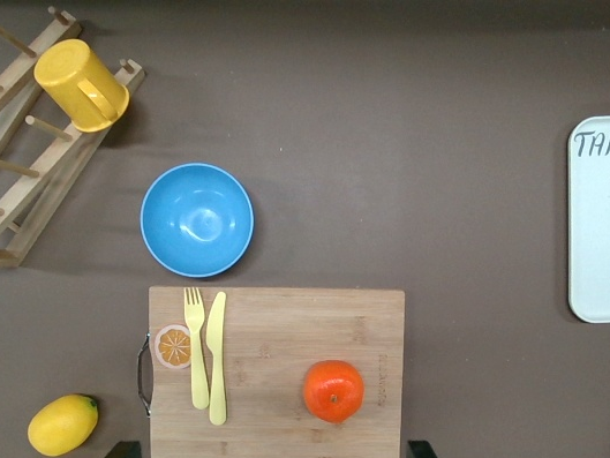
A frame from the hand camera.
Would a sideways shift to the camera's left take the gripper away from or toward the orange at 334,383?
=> Away from
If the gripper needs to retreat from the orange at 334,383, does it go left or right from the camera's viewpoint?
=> Left
